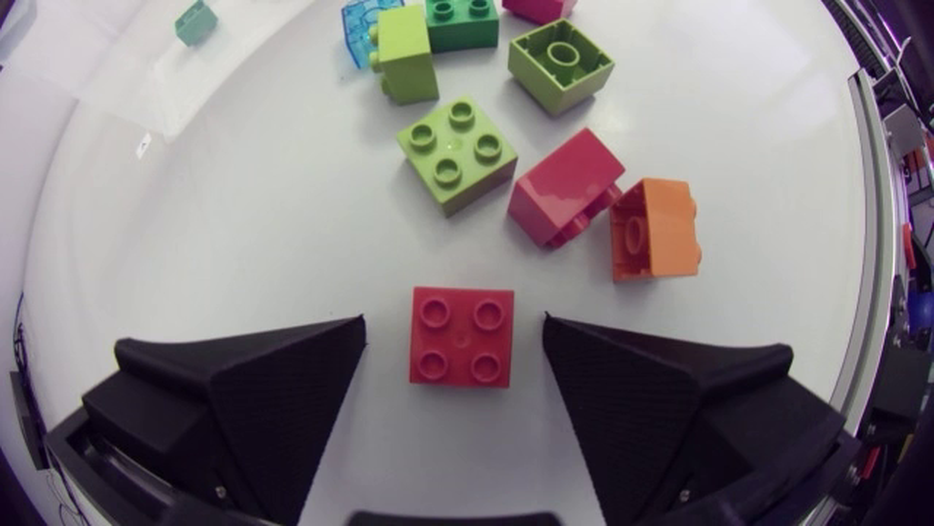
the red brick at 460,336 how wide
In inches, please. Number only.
1.2

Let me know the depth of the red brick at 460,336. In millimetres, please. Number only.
99

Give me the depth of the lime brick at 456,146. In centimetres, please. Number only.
11.1

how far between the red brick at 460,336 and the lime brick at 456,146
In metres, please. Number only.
0.063

